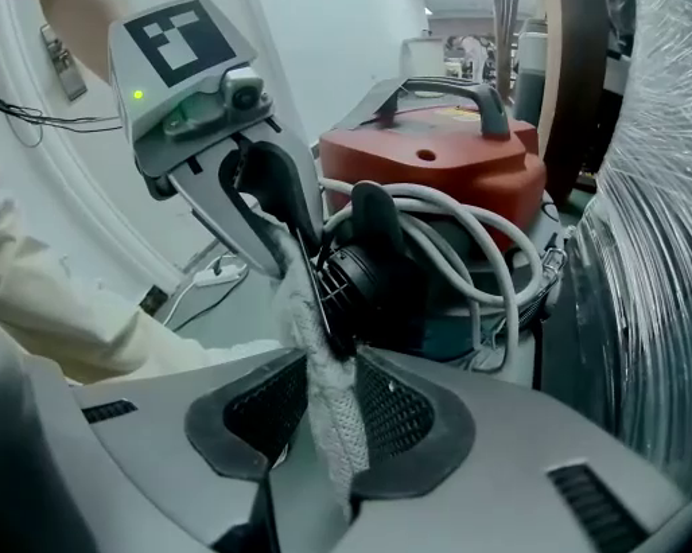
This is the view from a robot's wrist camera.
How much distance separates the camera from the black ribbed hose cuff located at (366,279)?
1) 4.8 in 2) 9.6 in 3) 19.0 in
1
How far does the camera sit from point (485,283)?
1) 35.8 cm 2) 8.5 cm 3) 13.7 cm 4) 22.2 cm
3
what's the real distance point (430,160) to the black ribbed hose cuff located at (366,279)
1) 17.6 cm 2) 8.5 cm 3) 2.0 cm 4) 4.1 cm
2
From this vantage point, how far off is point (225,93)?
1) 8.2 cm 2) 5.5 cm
1
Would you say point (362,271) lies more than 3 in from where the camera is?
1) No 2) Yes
2
